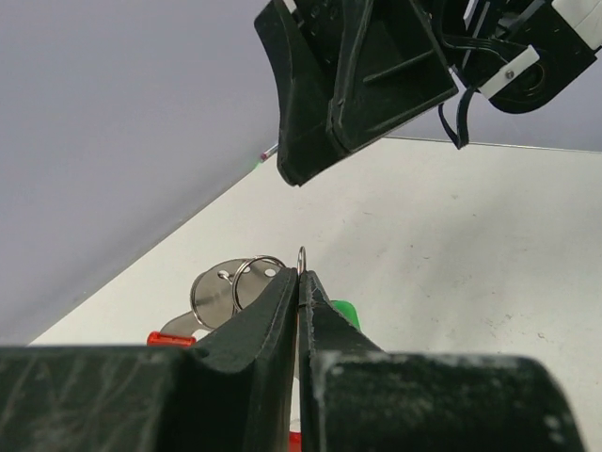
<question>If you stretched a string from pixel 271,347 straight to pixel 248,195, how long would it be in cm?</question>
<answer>64.7 cm</answer>
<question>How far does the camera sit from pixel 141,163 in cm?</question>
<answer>65.0 cm</answer>
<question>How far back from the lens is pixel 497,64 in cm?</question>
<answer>26.4 cm</answer>
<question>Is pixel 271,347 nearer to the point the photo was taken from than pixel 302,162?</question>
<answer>yep</answer>
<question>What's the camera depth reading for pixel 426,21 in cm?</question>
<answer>19.5 cm</answer>
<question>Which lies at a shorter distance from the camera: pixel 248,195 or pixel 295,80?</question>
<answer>pixel 295,80</answer>
